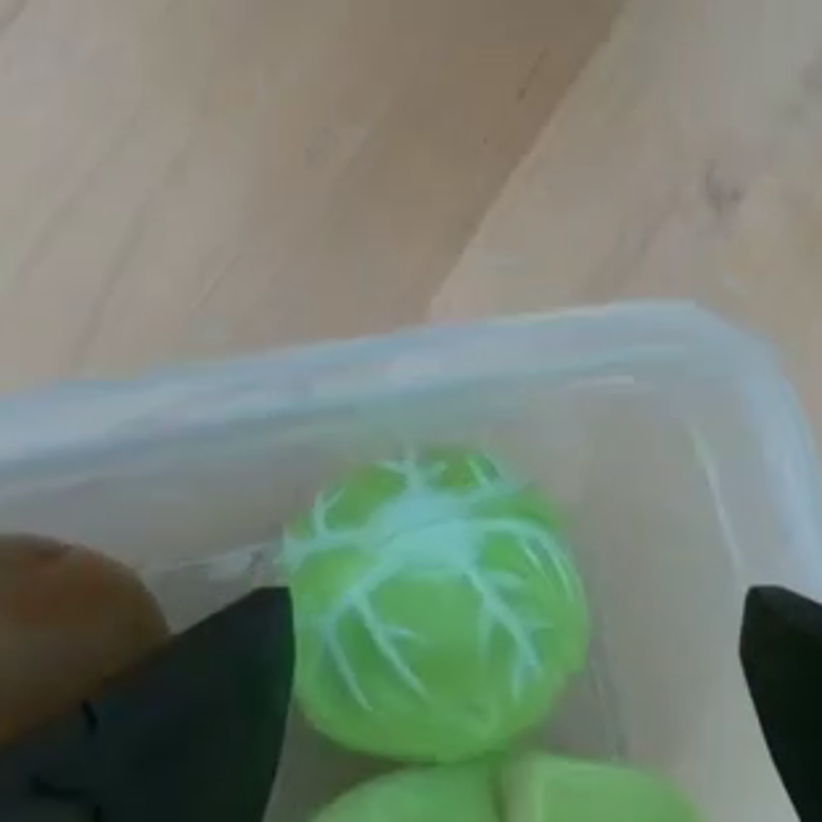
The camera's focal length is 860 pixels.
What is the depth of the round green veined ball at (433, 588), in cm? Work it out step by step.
Actual span ≈ 4.6 cm
Endpoints: (420, 456), (452, 761)
Apparent span = √((452 − 420)² + (761 − 456)²) = 307 px
Distance = focal length × actual span ÷ apparent span = 860 × 4.6 ÷ 307 = 12.9 cm
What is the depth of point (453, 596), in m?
0.121
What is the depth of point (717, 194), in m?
0.196
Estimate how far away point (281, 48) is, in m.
0.174
